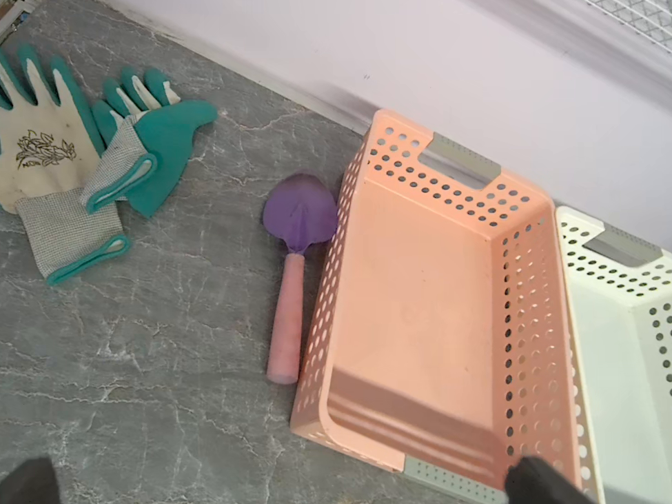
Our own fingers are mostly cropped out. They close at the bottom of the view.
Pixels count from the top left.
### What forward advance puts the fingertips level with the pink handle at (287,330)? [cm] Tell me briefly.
24.3 centimetres ahead.

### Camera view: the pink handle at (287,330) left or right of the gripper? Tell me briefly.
From what I can see, right.

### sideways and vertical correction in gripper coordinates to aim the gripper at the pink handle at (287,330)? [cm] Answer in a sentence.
You'd move 1.3 centimetres to the right and 16.0 centimetres down.

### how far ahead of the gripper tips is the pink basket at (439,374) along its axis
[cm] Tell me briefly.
Still 26.7 centimetres.

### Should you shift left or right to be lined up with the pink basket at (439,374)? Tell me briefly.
Right, as far as I can tell.

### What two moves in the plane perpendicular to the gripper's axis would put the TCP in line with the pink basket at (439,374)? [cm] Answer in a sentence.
To line the gripper up with the pink basket at (439,374) in its own frame, it should move 15.7 centimetres to the right and 22.7 centimetres down.

